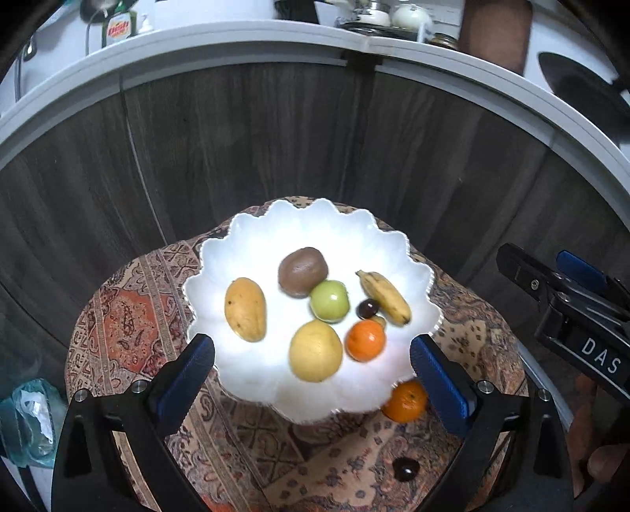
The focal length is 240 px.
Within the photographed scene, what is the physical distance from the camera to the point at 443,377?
2.87 inches

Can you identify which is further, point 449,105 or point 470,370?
point 449,105

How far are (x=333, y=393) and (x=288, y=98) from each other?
45.0 centimetres

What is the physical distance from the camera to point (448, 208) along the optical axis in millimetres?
378

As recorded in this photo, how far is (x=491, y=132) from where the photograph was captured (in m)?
0.25

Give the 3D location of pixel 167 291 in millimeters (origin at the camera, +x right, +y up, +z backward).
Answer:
(-206, -34, -299)

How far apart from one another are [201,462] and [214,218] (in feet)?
1.35

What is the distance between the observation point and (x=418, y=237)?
46.7cm

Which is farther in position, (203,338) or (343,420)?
(343,420)

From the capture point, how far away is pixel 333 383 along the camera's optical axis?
0.24m

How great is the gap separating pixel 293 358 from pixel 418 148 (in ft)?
1.32

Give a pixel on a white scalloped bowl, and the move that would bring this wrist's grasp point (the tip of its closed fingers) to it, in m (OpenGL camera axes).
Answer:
(252,240), offset (-0.081, 0.072, -0.190)

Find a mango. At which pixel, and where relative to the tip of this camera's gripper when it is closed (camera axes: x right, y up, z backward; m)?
[245,309], offset (-0.072, -0.011, -0.121)

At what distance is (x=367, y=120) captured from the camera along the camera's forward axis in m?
0.44

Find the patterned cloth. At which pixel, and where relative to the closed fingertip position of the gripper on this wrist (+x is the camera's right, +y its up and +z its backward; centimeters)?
(118, 315), offset (-27.6, -3.4, -12.8)

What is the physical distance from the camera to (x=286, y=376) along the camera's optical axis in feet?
0.79

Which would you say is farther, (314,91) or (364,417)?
(314,91)

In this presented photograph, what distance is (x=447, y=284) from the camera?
35.1 cm

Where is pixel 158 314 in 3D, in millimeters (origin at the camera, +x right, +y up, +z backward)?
(-206, -63, -274)

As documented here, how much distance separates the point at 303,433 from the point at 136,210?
410 mm
